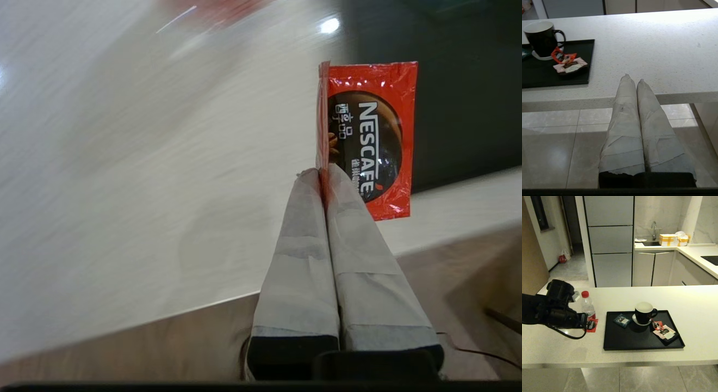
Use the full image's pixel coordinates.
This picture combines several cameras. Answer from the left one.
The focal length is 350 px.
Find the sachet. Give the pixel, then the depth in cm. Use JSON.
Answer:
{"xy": [369, 137], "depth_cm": 14.0}

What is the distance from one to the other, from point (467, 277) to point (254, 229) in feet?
3.94

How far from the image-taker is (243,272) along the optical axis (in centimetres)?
26.4

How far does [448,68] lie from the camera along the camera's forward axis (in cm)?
27.7

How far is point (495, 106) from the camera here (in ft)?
0.93

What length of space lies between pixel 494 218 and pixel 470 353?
1.22 meters

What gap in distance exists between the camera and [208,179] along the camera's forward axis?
0.855ft

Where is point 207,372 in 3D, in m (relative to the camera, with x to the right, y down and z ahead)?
(-0.169, 0.556, 1.123)

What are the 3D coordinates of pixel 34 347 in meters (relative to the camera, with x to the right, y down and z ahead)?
(-0.151, 0.102, 0.246)

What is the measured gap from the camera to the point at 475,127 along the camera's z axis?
282 mm

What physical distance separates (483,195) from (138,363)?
1.11 meters

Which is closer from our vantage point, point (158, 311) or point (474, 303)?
point (158, 311)

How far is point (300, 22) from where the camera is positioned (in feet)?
0.87

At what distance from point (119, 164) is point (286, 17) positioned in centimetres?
16.2

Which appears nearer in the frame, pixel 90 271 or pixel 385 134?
pixel 385 134

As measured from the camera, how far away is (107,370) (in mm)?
1086

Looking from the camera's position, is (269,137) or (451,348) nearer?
(269,137)

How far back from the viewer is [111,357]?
1.08 meters
